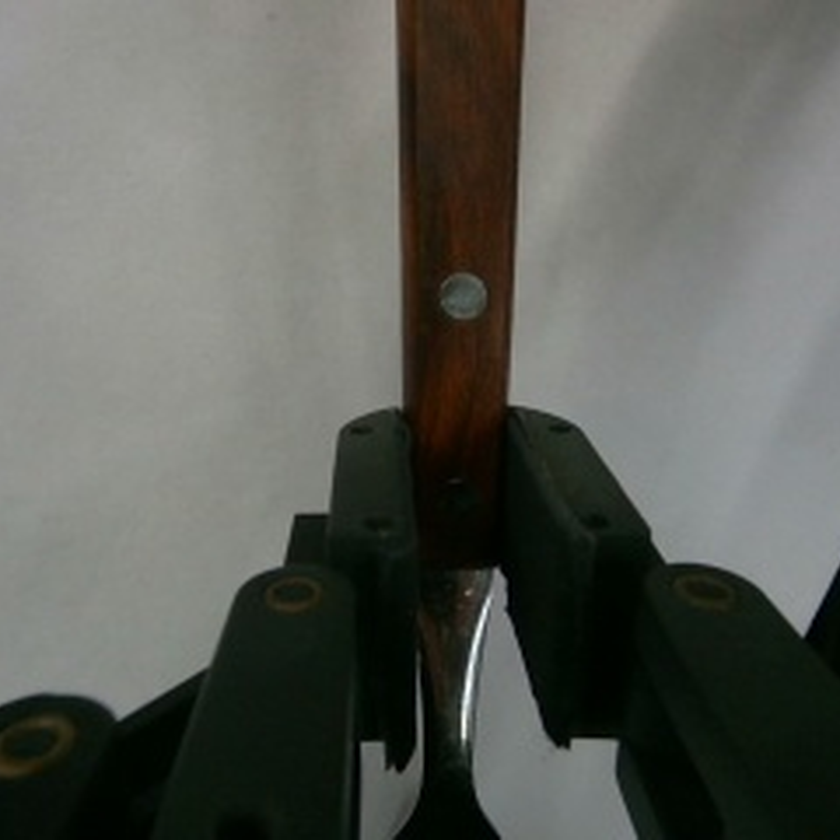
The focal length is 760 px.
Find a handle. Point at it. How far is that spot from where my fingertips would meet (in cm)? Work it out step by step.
Where the fingertips would meet: at (456, 471), depth ~ 11.4 cm
Handle: at (456, 211), depth ~ 7.9 cm
Forward = object depth - fingertip depth = 7.9 - 11.4 = -3.5 cm
Right of the fingertips ~ -0.3 cm
Down from the fingertips ~ -2.9 cm
Distance = sqrt(forward**2 + right**2 + down**2) = sqrt((-3.5)**2 + (-0.3)**2 + (-2.9)**2) = 4.6 cm
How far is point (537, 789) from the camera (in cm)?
13.4
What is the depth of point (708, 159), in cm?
14.4
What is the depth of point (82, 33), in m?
0.124
